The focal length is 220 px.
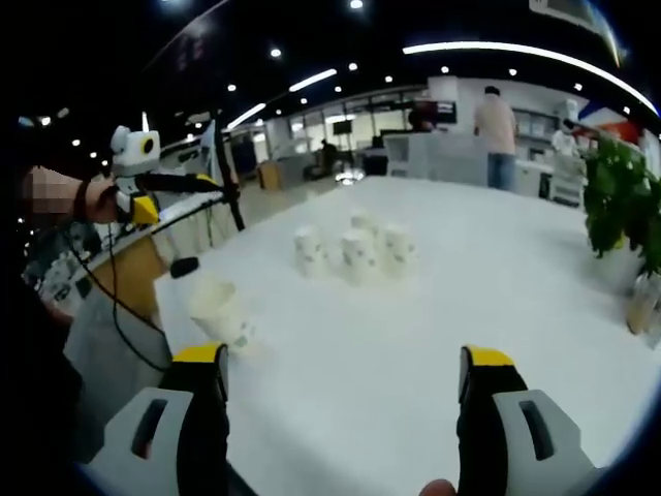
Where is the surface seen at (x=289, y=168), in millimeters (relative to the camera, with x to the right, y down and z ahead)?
(-1216, -1986, 4873)

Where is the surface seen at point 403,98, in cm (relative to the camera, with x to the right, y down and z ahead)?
(157.2, -387.5, 439.4)

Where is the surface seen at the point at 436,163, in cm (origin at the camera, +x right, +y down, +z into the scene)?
(50.7, -47.2, 102.5)

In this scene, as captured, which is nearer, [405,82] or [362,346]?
[362,346]

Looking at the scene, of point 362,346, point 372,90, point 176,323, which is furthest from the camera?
point 372,90

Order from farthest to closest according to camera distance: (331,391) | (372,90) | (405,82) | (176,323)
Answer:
(372,90) > (405,82) > (176,323) > (331,391)

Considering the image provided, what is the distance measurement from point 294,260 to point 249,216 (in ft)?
12.155

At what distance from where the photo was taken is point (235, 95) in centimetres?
381.6

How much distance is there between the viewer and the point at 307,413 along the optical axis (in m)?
0.187

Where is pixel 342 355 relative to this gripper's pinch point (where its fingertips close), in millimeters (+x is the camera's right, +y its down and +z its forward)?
(-9, 74, 127)

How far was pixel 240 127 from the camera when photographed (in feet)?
15.072

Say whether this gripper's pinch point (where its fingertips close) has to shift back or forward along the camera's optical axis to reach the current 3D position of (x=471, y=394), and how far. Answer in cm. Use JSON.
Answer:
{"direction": "back", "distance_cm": 6.4}

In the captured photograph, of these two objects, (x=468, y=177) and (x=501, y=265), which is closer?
(x=501, y=265)

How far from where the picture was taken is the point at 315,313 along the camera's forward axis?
1.080 ft

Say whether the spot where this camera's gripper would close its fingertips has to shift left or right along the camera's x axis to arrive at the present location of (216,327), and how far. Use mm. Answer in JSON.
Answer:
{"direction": "left", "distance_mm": 157}

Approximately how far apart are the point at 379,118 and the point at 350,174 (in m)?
1.736

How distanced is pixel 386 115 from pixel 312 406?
5973mm

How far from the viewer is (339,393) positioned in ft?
0.683

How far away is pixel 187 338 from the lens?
292mm

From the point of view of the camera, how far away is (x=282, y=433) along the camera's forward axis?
16.4 centimetres

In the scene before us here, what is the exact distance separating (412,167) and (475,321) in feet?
3.506

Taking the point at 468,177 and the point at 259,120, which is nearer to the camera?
the point at 468,177

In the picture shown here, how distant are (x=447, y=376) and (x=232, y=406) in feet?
0.832

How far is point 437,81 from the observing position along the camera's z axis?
354.4 cm

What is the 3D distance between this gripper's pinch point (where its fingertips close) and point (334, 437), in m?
0.132

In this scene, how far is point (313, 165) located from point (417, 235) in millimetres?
5085

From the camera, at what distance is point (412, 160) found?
44.03 inches
